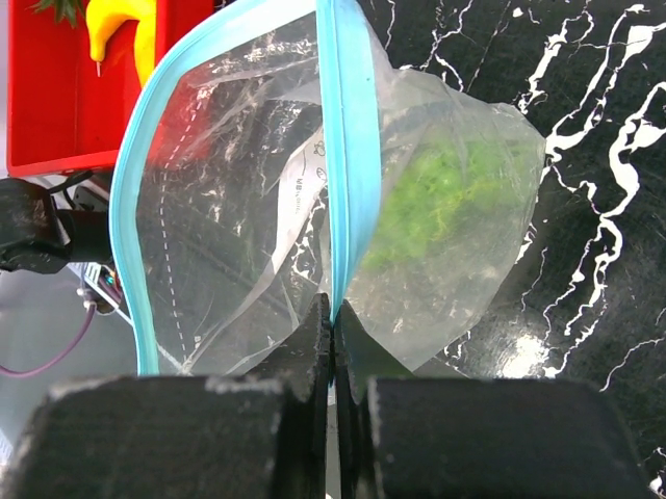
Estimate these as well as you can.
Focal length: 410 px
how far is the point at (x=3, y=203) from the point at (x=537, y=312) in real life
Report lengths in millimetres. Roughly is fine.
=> 479
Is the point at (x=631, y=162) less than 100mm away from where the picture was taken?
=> no
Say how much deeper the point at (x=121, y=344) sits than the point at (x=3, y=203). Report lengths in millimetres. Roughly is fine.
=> 126
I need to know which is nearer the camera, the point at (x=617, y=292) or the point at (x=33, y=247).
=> point at (x=617, y=292)
